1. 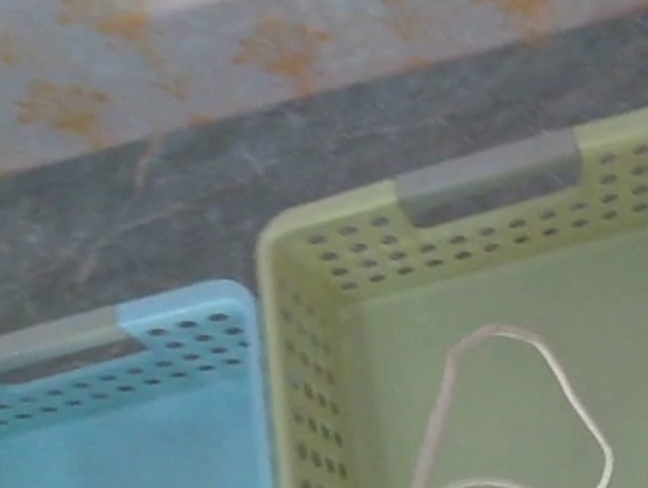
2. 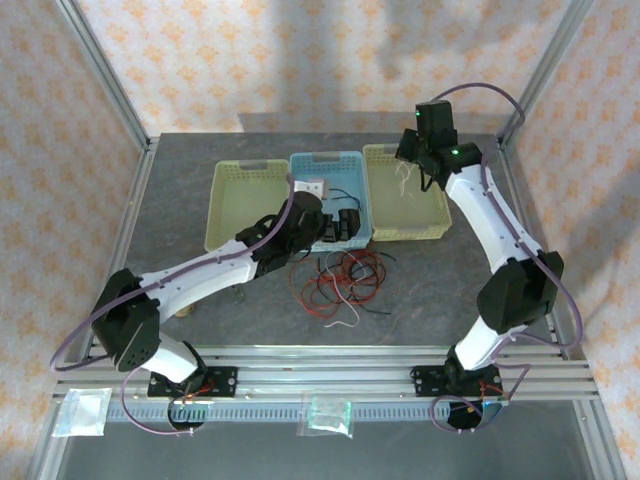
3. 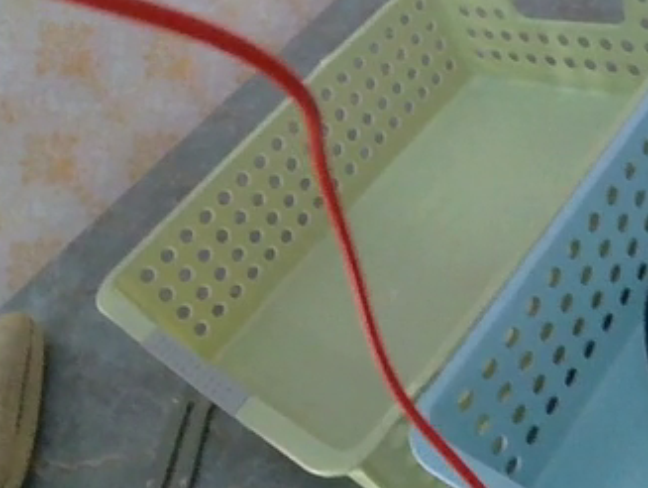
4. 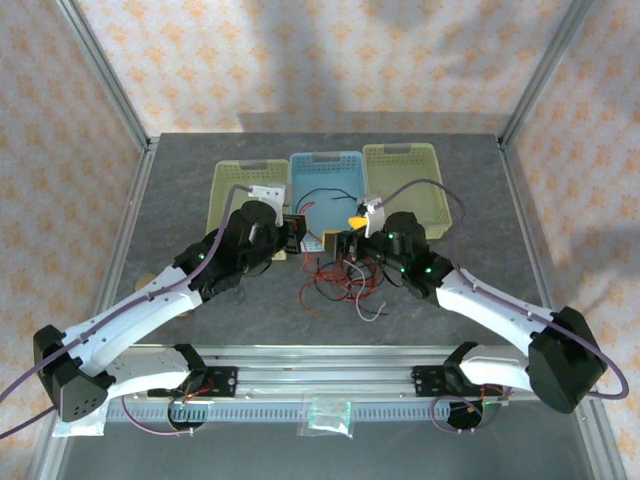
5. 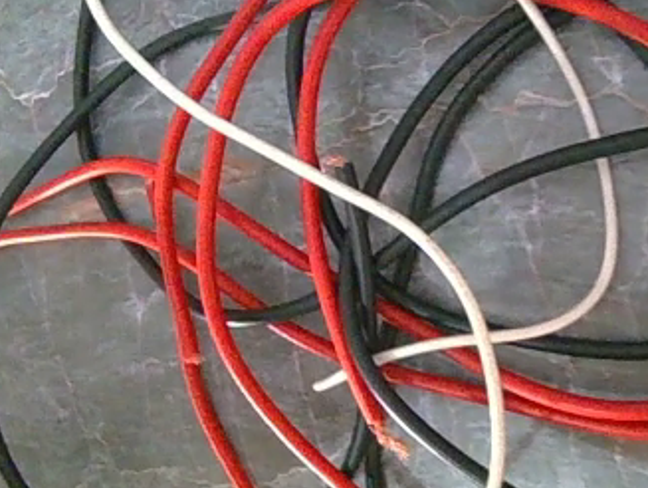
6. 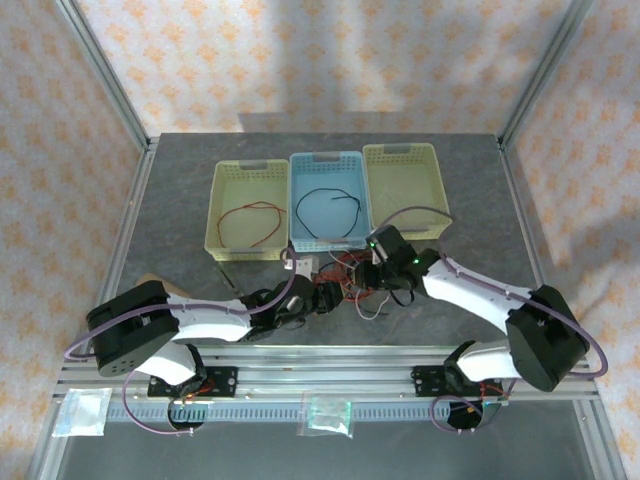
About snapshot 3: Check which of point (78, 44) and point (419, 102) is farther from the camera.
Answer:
point (78, 44)
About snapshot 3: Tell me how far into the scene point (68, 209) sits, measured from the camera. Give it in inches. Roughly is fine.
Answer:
approximately 28 in
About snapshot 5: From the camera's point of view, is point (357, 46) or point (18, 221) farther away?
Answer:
point (18, 221)
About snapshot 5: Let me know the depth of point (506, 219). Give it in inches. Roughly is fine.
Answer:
approximately 5 in
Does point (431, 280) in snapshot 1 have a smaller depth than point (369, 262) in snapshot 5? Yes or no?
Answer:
no
